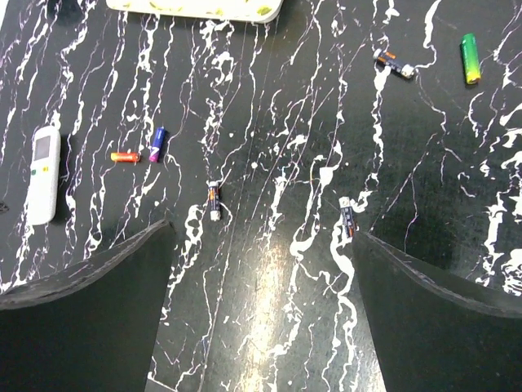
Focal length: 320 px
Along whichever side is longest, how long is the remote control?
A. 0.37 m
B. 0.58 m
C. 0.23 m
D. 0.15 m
D
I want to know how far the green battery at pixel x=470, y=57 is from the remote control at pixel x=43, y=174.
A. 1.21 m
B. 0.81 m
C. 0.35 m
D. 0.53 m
D
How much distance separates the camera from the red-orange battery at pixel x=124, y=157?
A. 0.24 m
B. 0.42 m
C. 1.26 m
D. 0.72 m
B
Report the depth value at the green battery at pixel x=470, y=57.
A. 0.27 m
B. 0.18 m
A
